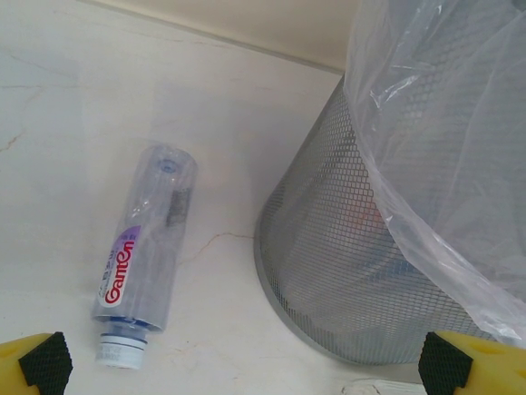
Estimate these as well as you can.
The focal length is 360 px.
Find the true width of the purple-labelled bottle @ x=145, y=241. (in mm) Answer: 52 mm
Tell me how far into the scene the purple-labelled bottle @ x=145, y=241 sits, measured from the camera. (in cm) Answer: 27.0 cm
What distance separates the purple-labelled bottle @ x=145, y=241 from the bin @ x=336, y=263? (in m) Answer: 0.143 m
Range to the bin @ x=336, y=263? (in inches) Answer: 10.4 in
